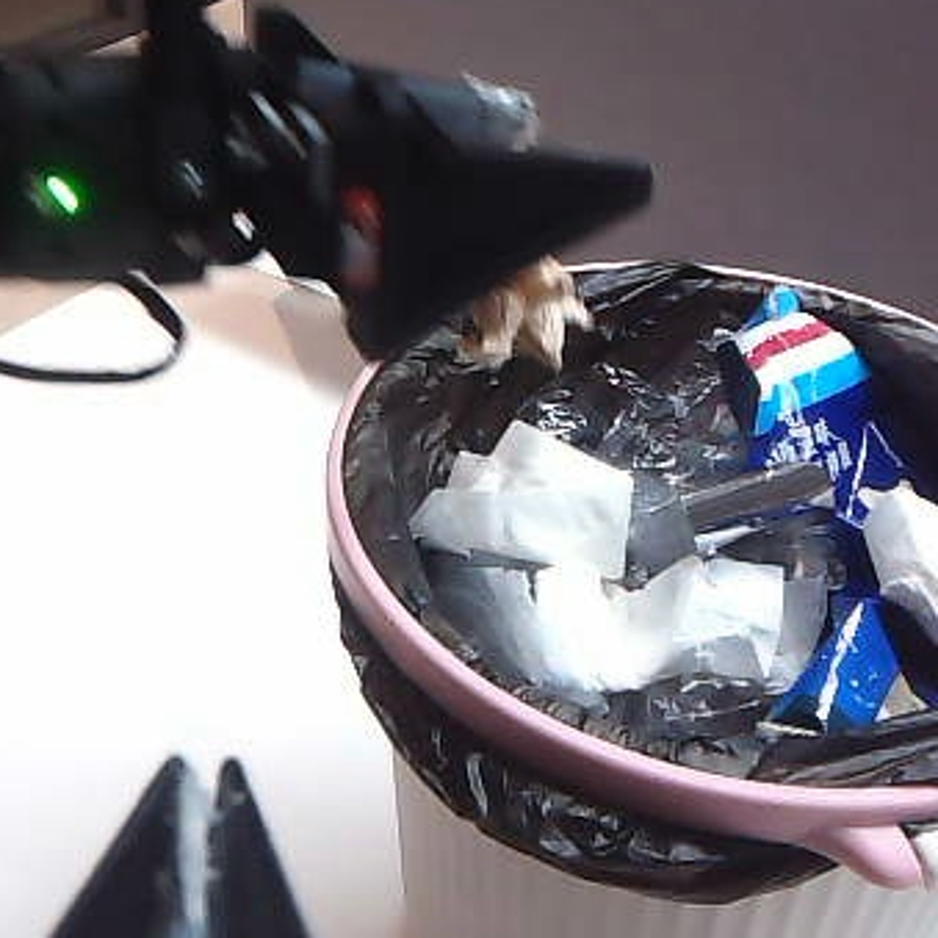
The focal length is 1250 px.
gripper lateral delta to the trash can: Right by 2.0 inches
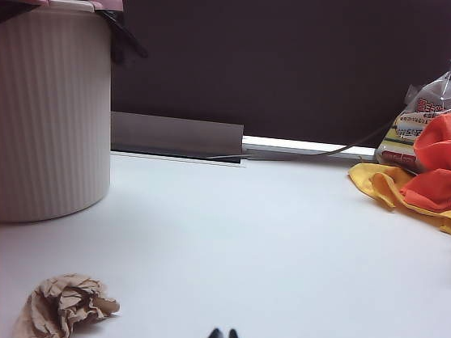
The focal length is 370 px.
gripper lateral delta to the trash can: Left by 8.1 inches
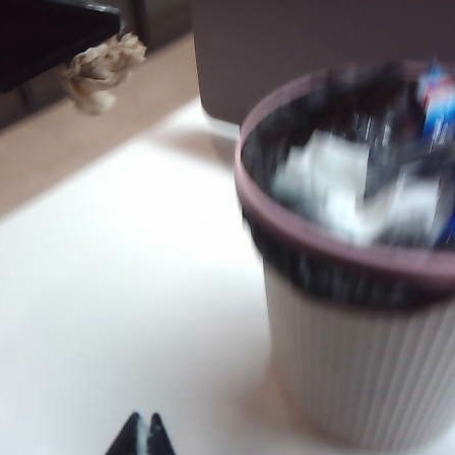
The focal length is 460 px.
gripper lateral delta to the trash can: Right by 5.4 inches
